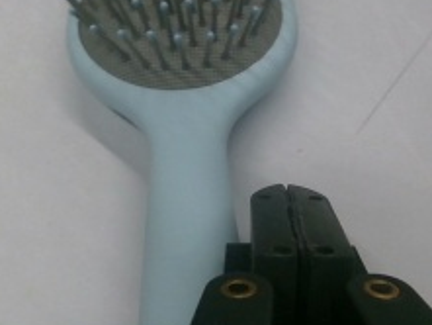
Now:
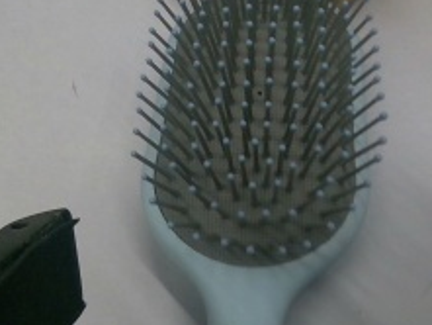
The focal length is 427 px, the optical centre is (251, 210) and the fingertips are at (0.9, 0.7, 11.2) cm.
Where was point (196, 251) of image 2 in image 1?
[124, 81]
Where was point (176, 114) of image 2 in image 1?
out of view
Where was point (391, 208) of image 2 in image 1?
[318, 65]
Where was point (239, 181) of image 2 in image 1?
[165, 7]
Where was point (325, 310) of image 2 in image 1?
[264, 151]
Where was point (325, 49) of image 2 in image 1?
out of view
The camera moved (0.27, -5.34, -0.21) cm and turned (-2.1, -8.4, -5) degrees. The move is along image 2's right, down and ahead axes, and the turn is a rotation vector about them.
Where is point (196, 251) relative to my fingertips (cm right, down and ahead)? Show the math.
Match in image 1: (124, 81)
Lens distortion: small
Without the rotation = (124, 81) rotated by (2.1, 8.4, 5) degrees = (201, 60)
Disparity in y = 60 - 251 = -191 px
Pixels from centre = 60 - 210 = -150 px
Depth = (focal length * move down - pixels from centre * move ahead) / disparity = (427 * (-5.34) - (-150) * (-0.21)) / (-191) = (-2280.18 - 31.5) / (-191) = -2311.68 / (-191) = 12.1 cm
Right of the camera = (x - centre x) * depth / focal length = (196 - 251) * 12.1 / 427 = -1.6 cm
Down from the camera = (y - centre y) * depth / focal length = (251 - 210) * 12.1 / 427 = 1.2 cm
Offset = (right, down, depth) - fingertips = (-1.6, 1.2, 12.1) - (0.9, 0.7, 11.2) = (-2.5, 0.5, 0.9) cm
Between the fingers? maybe
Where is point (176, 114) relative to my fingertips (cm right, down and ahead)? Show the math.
Match in image 1: out of view, so can't triangulate
Estimated depth ≈ 11.4 cm
Right of the camera = (x - centre x) * depth / focal length = (176 - 251) * 11.4 / 427 = -2.0 cm
Down from the camera = (y - centre y) * depth / focal length = (114 - 210) * 11.4 / 427 = -2.6 cm
Offset = (right, down, depth) - fingertips = (-2.0, -2.6, 11.4) - (0.9, 0.7, 11.2) = (-2.9, -3.3, 0.2) cm
Between the fingers? no
